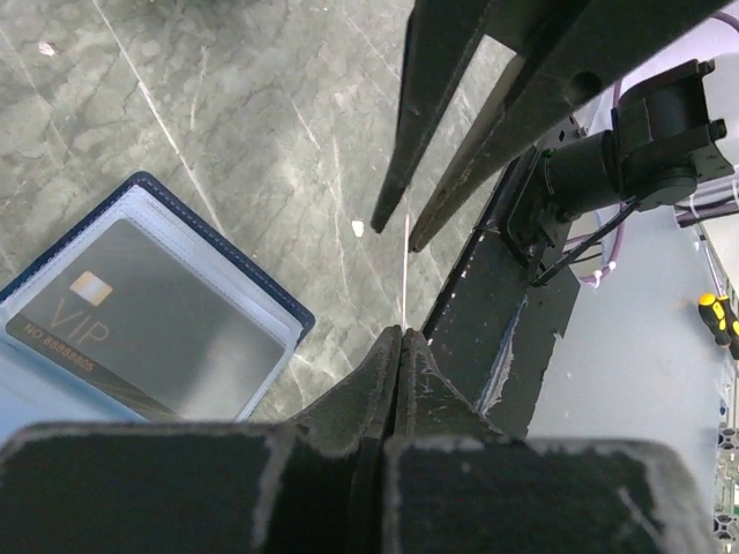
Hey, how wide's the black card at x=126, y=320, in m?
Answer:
0.053 meters
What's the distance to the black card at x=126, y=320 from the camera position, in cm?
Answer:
18.5 centimeters
